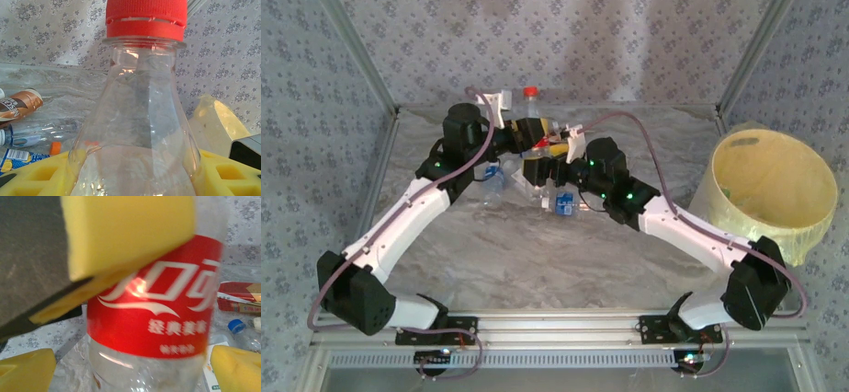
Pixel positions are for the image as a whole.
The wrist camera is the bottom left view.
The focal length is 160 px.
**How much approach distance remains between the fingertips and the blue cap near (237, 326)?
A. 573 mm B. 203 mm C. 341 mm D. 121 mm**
B

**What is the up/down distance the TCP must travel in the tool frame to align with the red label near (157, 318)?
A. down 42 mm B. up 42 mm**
B

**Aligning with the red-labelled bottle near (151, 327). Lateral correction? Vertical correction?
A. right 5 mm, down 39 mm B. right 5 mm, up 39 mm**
B

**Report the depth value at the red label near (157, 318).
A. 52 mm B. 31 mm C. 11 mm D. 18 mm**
A

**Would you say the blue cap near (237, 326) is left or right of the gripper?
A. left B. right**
B

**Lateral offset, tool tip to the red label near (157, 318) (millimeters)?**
Right 7 mm.

